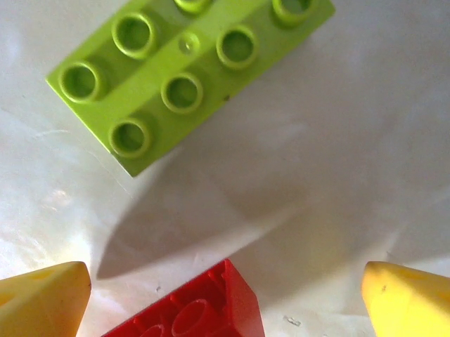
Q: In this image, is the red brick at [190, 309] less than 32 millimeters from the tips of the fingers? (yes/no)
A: yes
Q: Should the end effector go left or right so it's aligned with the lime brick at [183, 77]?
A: left
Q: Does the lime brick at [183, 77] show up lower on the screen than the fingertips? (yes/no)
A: no
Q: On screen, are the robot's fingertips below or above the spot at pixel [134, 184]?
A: below
